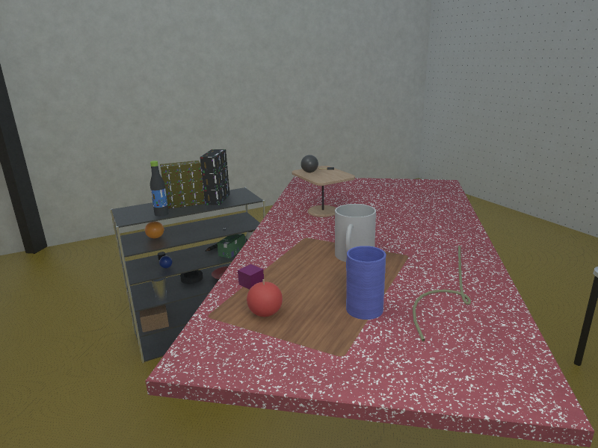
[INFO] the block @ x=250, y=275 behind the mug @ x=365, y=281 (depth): 0.4ft
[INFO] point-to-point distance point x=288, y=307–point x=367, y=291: 0.5ft
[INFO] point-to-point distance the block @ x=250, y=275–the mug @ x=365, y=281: 0.8ft
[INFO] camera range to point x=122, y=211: 6.4ft
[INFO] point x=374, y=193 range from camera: 4.7ft
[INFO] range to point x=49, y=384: 6.3ft
